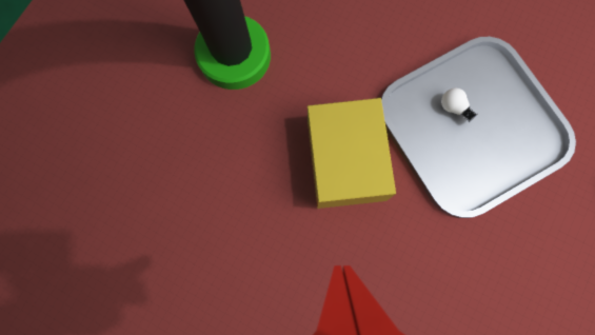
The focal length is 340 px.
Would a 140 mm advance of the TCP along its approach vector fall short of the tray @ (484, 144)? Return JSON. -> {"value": true}
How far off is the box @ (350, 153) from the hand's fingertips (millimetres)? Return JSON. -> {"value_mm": 253}
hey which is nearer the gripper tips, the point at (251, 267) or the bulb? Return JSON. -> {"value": "point at (251, 267)"}
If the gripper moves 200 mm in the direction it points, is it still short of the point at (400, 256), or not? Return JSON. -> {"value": true}
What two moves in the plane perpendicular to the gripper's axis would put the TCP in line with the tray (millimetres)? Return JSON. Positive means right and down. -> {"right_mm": 194, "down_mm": -25}
